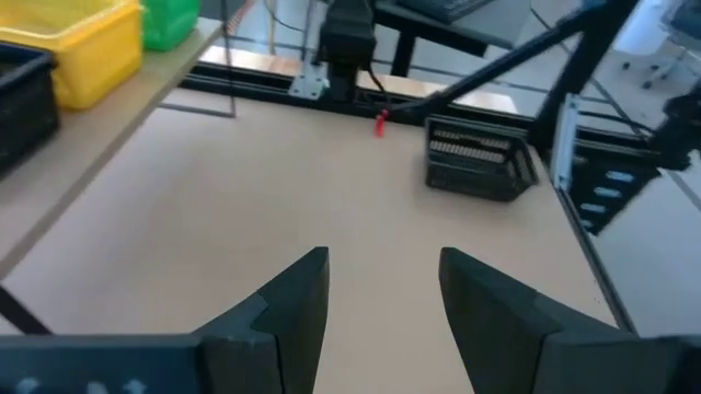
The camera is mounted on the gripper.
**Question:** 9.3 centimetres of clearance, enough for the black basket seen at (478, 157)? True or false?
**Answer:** false

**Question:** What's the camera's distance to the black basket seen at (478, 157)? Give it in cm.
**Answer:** Maybe 56.1 centimetres.

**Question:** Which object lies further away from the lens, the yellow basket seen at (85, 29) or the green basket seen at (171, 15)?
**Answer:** That's the green basket.

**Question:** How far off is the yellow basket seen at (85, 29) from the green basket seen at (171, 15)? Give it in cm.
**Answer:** 13.0 centimetres or so.

